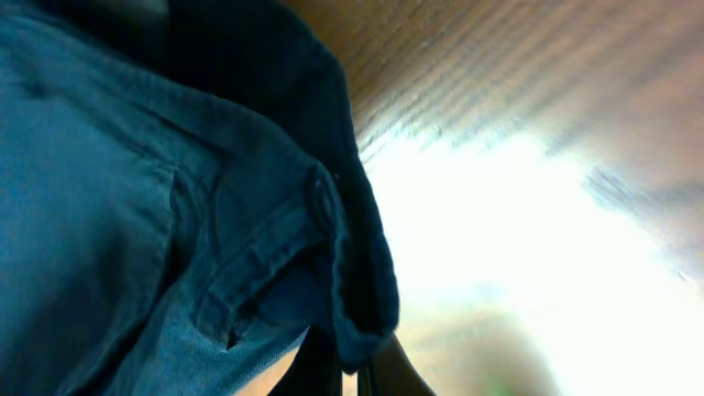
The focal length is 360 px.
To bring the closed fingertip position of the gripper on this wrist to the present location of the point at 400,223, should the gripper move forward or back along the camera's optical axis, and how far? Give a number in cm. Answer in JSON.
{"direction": "forward", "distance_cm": 6.3}

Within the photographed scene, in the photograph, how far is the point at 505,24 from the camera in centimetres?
11.1

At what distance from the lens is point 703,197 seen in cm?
12.9

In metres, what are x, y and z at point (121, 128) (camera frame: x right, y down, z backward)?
(-0.087, -0.026, -0.136)

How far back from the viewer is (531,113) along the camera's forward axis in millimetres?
124

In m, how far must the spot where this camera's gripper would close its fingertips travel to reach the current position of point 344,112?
0.072

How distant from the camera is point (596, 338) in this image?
0.174 metres

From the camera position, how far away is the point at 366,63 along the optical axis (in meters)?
0.125

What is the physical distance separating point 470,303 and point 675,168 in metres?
0.098

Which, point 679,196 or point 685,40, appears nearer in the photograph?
point 685,40

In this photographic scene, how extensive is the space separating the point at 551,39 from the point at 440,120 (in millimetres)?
42

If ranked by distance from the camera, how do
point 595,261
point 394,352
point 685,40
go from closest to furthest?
1. point 394,352
2. point 685,40
3. point 595,261

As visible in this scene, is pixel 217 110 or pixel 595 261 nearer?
pixel 217 110

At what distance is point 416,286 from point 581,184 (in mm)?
85

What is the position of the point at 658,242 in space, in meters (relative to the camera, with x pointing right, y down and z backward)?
(0.124, 0.018, -0.142)

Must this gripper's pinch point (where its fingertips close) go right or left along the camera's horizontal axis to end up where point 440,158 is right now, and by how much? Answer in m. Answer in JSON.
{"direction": "right", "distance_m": 0.036}

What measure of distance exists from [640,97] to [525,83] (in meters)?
0.037

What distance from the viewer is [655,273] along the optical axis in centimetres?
14.9

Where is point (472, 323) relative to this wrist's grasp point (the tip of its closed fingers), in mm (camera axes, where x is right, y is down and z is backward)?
(64, 31, -88)

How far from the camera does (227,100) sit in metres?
0.128

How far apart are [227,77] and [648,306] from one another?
20.3 centimetres

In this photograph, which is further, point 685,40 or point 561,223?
point 561,223

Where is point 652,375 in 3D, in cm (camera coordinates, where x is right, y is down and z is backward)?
(15.5, 9.1, -18.1)

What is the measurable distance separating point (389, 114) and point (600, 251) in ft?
0.347

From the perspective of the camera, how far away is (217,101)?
4.99 inches

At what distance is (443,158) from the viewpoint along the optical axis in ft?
0.454

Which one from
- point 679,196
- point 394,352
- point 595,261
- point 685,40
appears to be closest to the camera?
point 394,352
